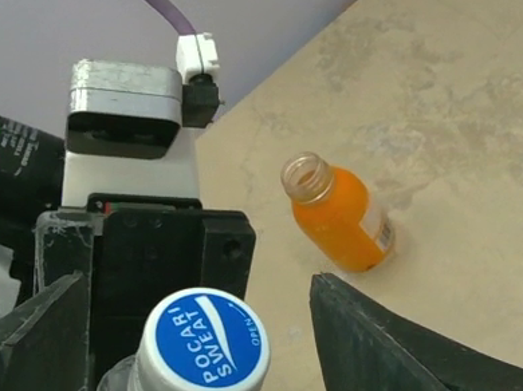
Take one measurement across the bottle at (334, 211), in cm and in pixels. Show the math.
Physical size: about 6.2 cm
Edge pixels: (305, 233), (366, 188)
Apparent size = sqrt((366 - 305)^2 + (233 - 188)^2) = 76 px
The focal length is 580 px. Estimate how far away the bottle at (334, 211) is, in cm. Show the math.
Distance = focal length * physical size / apparent size = 580 * 6.2 / 76 = 47.3 cm
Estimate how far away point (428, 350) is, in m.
0.086
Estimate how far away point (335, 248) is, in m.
0.484
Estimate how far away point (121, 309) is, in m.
0.242
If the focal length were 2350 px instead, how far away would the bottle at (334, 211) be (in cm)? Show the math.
Distance = focal length * physical size / apparent size = 2350 * 6.2 / 76 = 191.7 cm
